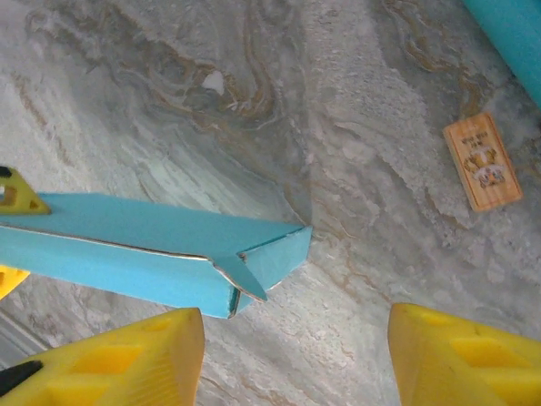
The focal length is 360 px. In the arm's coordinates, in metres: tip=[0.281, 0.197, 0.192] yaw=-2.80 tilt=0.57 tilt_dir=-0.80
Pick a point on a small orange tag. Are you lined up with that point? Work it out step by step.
Small orange tag: at (483, 162)
Where the gripper would land: (357, 250)
Offset right in the picture ~ 0.085 m
Offset up in the picture ~ 0.059 m
Picture right, in the arm's axes = (cos(yaw), sin(yaw)) = (cos(-2.80), sin(-2.80)) = (-0.942, -0.335)
Picture up, in the arm's axes = (-sin(yaw), cos(yaw)) = (0.335, -0.942)
Move = offset right * picture right + offset up * picture up = 0.085 * (-0.942, -0.335) + 0.059 * (0.335, -0.942) = (-0.060, -0.084) m
New position = tip + move = (0.281, 0.197) + (-0.060, -0.084) = (0.221, 0.113) m
Distance to move = sqrt((-0.060)**2 + (-0.084)**2) = 0.103 m
Lined up (within 0.02 m)? 0.103 >= 0.02, so no
